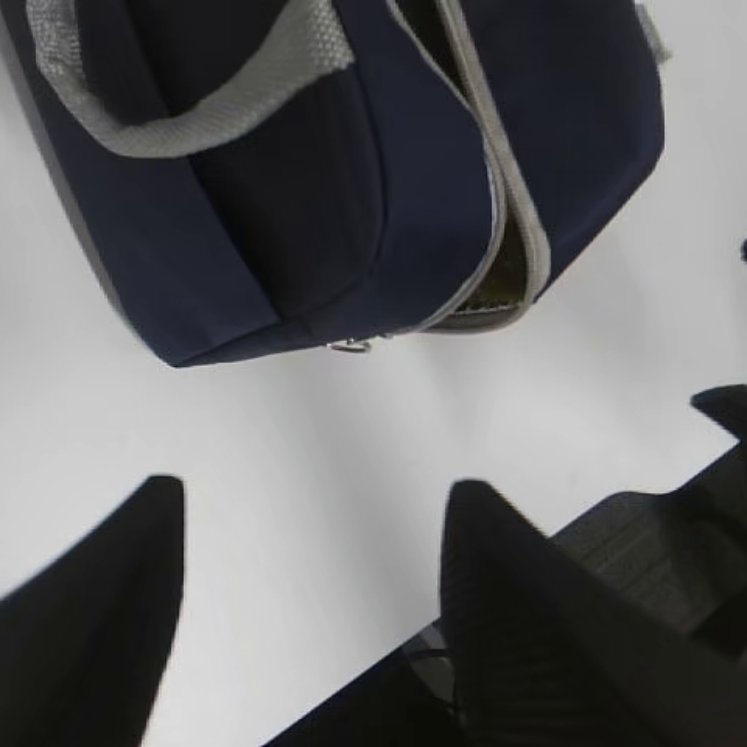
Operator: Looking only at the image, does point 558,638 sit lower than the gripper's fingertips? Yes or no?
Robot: Yes.
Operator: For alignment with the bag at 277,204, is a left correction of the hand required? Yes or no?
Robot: Yes.
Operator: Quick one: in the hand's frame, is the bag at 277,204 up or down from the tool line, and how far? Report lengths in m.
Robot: 0.031m up.
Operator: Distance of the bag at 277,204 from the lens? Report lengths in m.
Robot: Approx. 0.224m.
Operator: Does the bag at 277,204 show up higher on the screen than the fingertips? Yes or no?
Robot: Yes.
